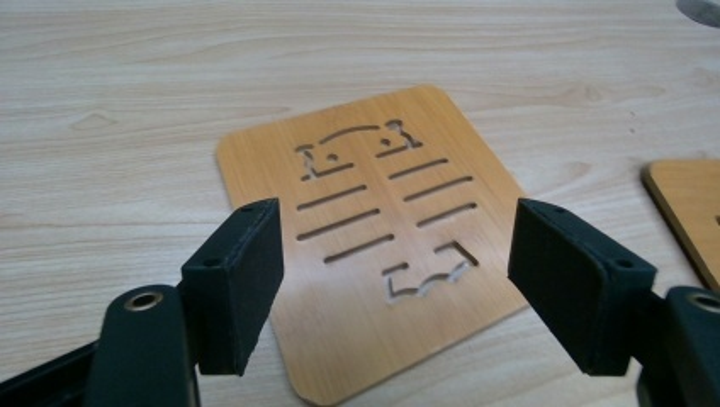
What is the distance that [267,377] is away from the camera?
0.453 ft

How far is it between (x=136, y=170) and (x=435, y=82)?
0.18 metres

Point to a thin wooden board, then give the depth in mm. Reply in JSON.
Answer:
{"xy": [372, 238], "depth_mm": 173}

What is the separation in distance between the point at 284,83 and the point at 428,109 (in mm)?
89

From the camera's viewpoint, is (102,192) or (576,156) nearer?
(102,192)

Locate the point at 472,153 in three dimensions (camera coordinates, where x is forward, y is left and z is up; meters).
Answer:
(0.207, -0.063, 0.029)

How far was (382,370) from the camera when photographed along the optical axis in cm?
14.1

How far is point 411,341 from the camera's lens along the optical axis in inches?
5.85

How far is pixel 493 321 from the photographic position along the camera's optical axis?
0.514ft

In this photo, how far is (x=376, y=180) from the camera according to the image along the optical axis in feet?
0.63

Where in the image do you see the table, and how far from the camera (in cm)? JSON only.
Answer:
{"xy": [126, 102], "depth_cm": 20.3}

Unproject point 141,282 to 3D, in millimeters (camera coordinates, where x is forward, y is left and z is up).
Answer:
(152, 91, -33)

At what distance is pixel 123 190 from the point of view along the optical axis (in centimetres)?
17.4

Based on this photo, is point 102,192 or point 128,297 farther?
point 102,192

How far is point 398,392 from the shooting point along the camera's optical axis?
0.14 meters

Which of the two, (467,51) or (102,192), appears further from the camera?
(467,51)

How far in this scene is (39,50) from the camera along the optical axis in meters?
0.22

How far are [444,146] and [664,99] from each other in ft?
0.57

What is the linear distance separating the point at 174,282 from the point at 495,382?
137 mm
